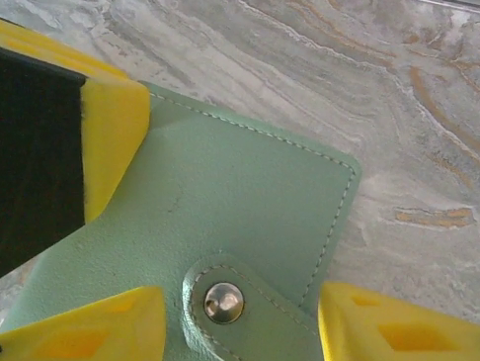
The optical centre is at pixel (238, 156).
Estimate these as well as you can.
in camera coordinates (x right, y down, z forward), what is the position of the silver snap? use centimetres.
[-0.4, 3.8, 10.2]
